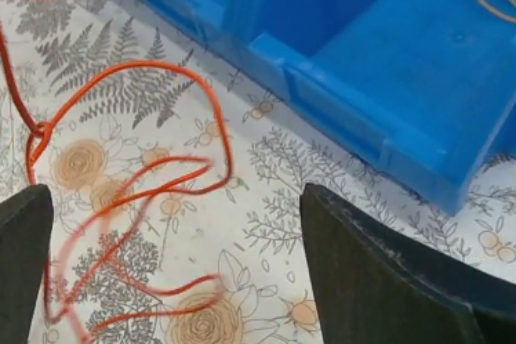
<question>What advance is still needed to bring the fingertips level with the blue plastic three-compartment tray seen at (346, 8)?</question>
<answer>~21.2 centimeters</answer>
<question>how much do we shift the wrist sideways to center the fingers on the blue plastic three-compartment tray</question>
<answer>right: 11.1 centimeters</answer>
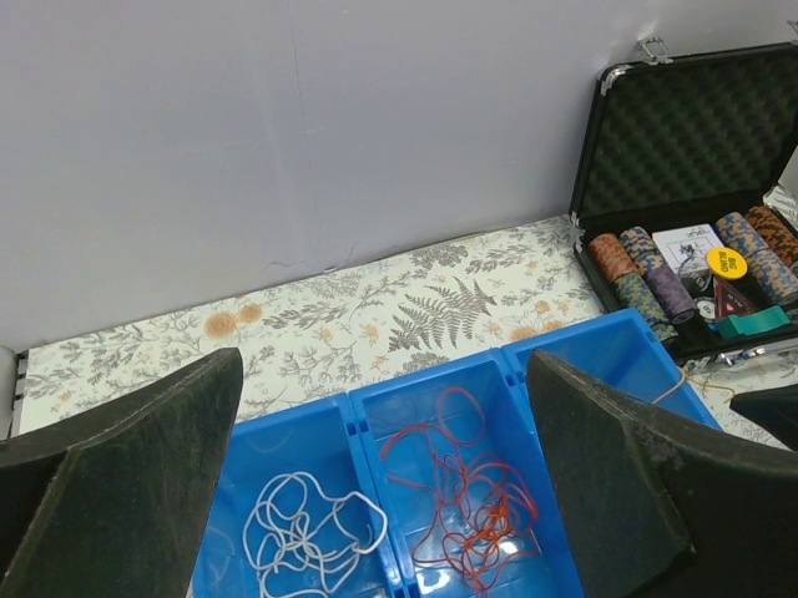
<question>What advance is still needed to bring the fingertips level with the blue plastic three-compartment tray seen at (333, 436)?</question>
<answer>~12.4 centimeters</answer>
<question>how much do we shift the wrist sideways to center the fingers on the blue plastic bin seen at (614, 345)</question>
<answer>right: 23.8 centimeters</answer>
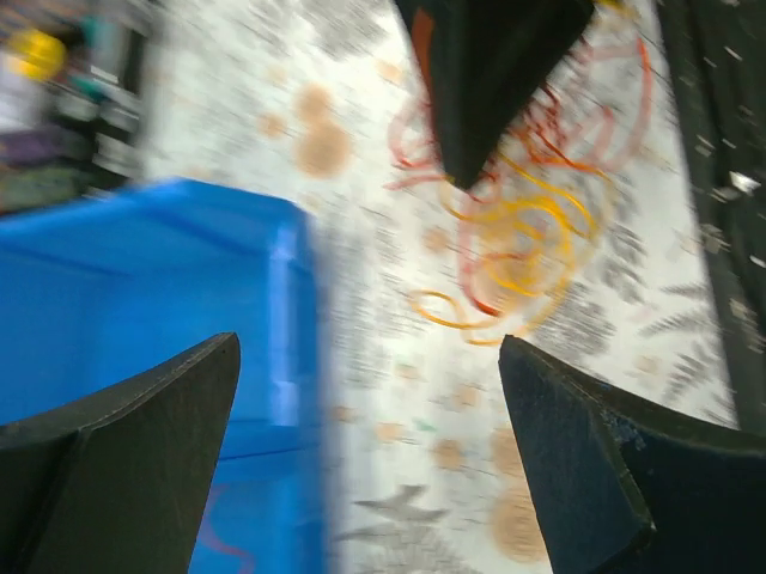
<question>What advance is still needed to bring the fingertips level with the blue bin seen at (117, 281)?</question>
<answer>~18.2 centimeters</answer>
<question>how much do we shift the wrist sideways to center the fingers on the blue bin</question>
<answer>left: 22.1 centimeters</answer>
